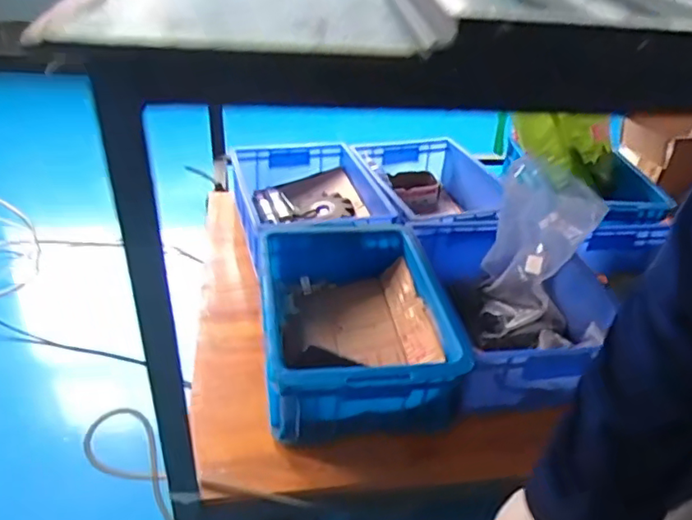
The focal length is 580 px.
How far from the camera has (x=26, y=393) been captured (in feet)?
3.794

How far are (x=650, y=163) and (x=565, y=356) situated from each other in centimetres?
100.3

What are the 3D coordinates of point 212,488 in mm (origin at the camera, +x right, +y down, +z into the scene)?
(-186, 318, 803)

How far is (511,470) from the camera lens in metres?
0.855

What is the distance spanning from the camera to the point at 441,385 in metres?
0.859

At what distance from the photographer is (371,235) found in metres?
1.157

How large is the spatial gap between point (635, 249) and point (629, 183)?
0.936ft

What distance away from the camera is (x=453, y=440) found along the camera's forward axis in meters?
0.894

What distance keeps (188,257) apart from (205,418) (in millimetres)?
734

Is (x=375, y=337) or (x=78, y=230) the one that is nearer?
(x=375, y=337)

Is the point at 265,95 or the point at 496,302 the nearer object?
the point at 265,95

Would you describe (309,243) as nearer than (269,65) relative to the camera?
No

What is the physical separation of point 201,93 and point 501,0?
780 mm

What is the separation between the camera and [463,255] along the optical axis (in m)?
1.212

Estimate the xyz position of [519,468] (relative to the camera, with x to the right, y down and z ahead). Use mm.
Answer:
(259, 310, 856)

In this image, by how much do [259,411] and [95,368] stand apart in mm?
457

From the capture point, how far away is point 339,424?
2.897 ft

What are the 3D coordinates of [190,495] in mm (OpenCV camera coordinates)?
(-206, 311, 760)

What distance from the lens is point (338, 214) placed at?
1.338 metres

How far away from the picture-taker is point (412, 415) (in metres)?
0.896

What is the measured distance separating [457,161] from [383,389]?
0.941m

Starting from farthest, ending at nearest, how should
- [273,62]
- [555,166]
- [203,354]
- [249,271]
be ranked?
[555,166] → [249,271] → [203,354] → [273,62]

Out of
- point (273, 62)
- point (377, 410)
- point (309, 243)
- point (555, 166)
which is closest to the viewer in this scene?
point (273, 62)
